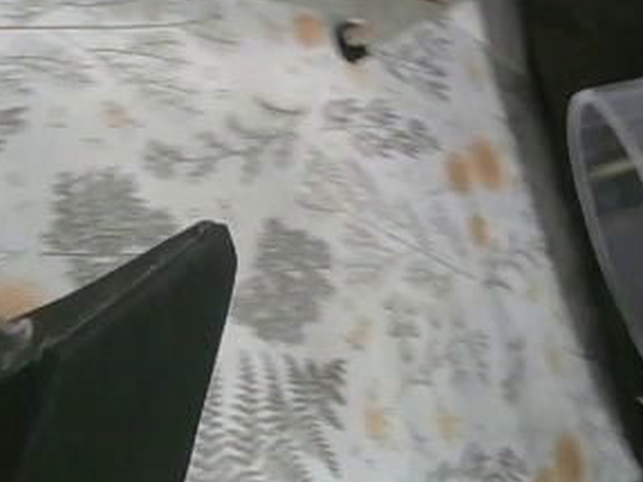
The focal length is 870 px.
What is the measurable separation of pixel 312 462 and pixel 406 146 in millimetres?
198

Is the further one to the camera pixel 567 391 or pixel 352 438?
pixel 567 391

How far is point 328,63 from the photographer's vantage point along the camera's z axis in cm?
47.9

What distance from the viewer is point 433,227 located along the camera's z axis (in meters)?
0.516

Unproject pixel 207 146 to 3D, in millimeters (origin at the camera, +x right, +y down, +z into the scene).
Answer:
(-50, -43, 400)

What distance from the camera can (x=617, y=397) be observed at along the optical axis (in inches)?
25.17

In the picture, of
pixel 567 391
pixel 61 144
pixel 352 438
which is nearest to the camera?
pixel 61 144

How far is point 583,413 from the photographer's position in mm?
598

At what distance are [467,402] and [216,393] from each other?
0.179 metres

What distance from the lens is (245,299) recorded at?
39.6 cm

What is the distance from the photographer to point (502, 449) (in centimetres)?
51.5

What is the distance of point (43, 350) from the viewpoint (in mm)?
98

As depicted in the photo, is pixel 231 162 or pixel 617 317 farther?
pixel 617 317

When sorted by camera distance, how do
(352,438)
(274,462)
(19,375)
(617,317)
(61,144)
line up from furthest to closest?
(617,317)
(352,438)
(274,462)
(61,144)
(19,375)

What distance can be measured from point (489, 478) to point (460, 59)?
0.905 ft

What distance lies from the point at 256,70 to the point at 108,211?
0.120 m

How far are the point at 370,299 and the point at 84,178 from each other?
16.8 cm

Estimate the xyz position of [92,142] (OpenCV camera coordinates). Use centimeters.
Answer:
(-8.8, -4.0, 35.7)

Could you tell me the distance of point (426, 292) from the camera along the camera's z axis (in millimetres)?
497

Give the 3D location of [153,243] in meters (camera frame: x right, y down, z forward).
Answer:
(-0.066, 0.000, 0.367)

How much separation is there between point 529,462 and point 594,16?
11.62 inches

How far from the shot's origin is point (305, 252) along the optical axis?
43.2 centimetres

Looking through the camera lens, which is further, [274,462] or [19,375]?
[274,462]
